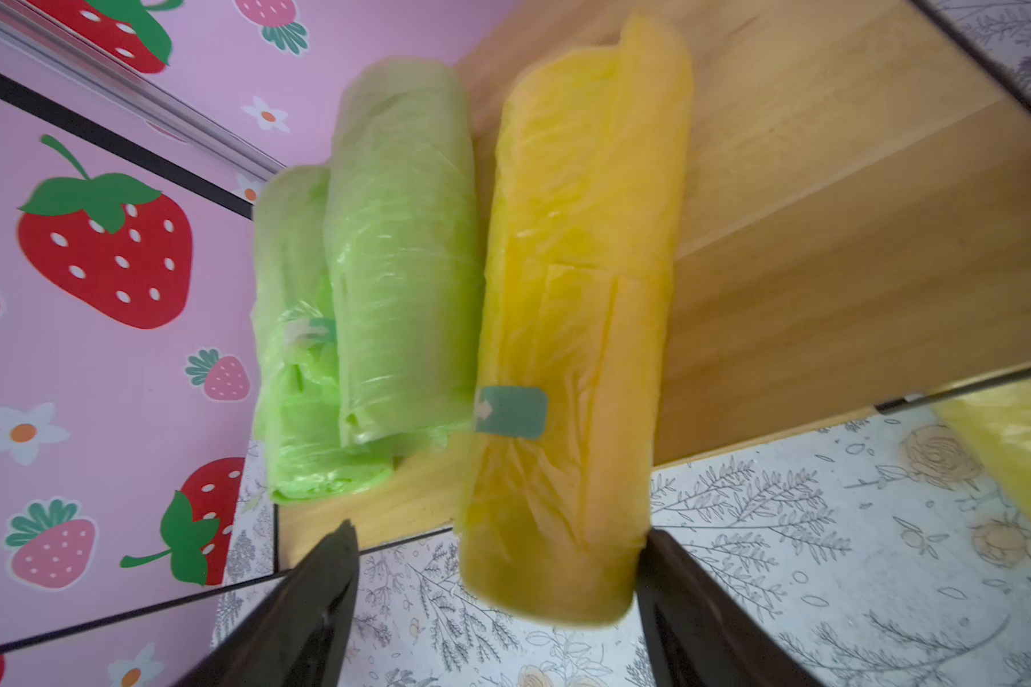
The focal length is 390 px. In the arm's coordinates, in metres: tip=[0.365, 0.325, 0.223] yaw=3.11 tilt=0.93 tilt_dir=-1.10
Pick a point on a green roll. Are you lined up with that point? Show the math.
Green roll: at (401, 235)
Where the gripper would land if lowered straight down: (493, 556)
Gap right in the image ~ -0.030 m
Gap up in the image ~ 0.088 m
Image right, in the arm's axes = (cos(yaw), sin(yaw)) = (cos(3.11), sin(3.11)) = (-1.000, 0.032)
Image up, in the arm's axes = (-sin(yaw), cos(yaw)) = (-0.032, -1.000)
Move = gap right * image right + gap up * image up = -0.030 * (-1.000, 0.032) + 0.088 * (-0.032, -1.000) = (0.027, -0.089) m
Goal = tip + move = (0.365, 0.325) + (0.027, -0.089) = (0.392, 0.236) m
Distance to move = sqrt(0.027**2 + (-0.089)**2) = 0.093 m
Lined up (within 0.02 m)? 0.093 >= 0.02, so no
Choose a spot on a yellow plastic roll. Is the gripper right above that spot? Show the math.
Yellow plastic roll: at (554, 521)
Where the gripper would land if lowered straight down: (493, 556)
Gap right in the image ~ 0.018 m
Gap up in the image ~ 0.009 m
Image right, in the arm's axes = (cos(yaw), sin(yaw)) = (cos(3.11), sin(3.11)) = (-1.000, 0.032)
Image up, in the arm's axes = (-sin(yaw), cos(yaw)) = (-0.032, -1.000)
Move = gap right * image right + gap up * image up = 0.018 * (-1.000, 0.032) + 0.009 * (-0.032, -1.000) = (-0.018, -0.008) m
Goal = tip + move = (0.365, 0.325) + (-0.018, -0.008) = (0.347, 0.317) m
Distance to move = sqrt((-0.018)**2 + (-0.008)**2) = 0.01970 m
Lined up (within 0.02 m)? 0.01970 < 0.02, so yes
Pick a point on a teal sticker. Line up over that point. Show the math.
Teal sticker: at (512, 409)
Where the gripper would land if lowered straight down: (493, 556)
Gap right in the image ~ 0.009 m
Gap up in the image ~ 0.032 m
Image right, in the arm's axes = (cos(yaw), sin(yaw)) = (cos(3.11), sin(3.11)) = (-1.000, 0.032)
Image up, in the arm's axes = (-sin(yaw), cos(yaw)) = (-0.032, -1.000)
Move = gap right * image right + gap up * image up = 0.009 * (-1.000, 0.032) + 0.032 * (-0.032, -1.000) = (-0.010, -0.032) m
Goal = tip + move = (0.365, 0.325) + (-0.010, -0.032) = (0.355, 0.293) m
Distance to move = sqrt((-0.010)**2 + (-0.032)**2) = 0.034 m
Lined up to begin with (within 0.02 m)? 0.034 >= 0.02, so no
